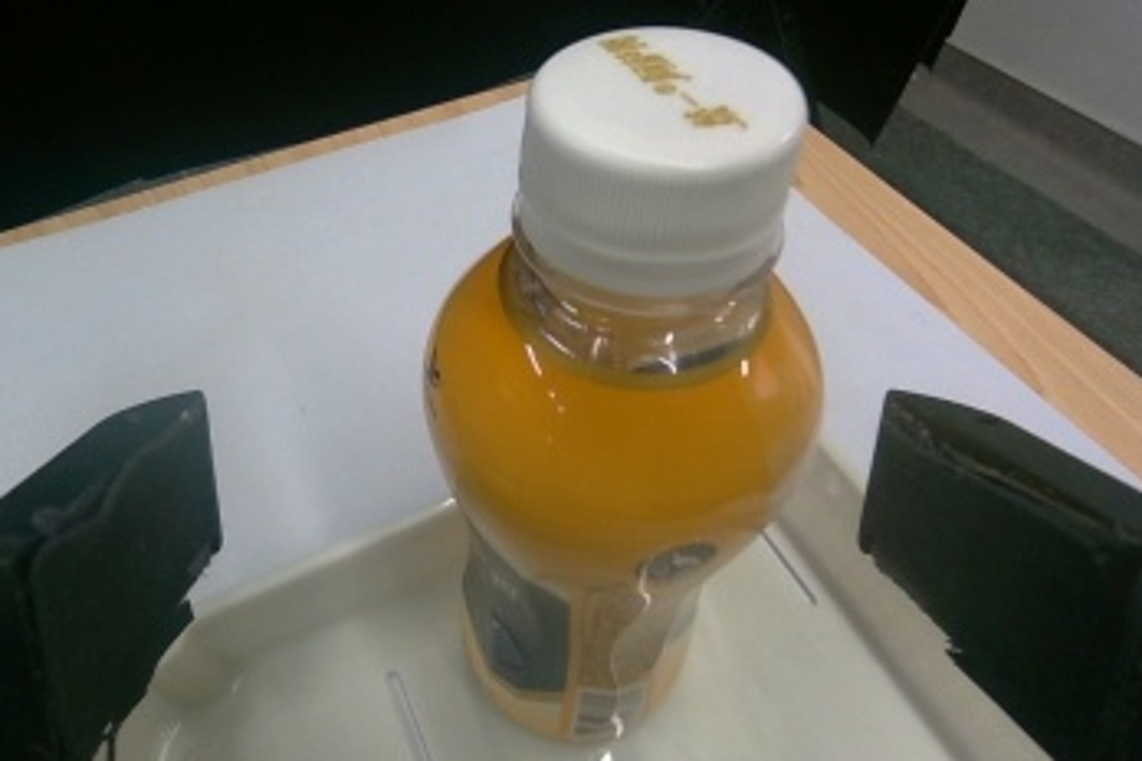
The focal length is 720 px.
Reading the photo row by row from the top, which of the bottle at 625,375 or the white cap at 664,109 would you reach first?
The white cap.

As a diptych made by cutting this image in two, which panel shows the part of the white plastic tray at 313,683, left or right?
Left.

